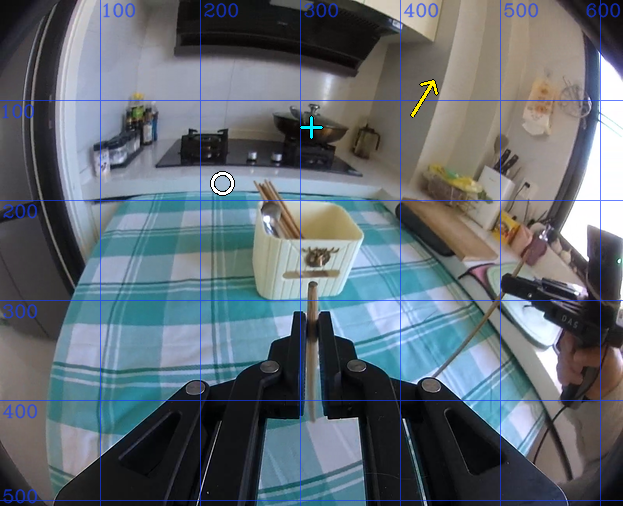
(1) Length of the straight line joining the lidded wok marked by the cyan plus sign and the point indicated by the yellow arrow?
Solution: 59.2 cm
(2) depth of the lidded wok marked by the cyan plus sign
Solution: 77.0 cm
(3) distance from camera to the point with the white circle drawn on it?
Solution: 63.2 cm
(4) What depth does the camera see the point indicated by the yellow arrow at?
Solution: 71.2 cm
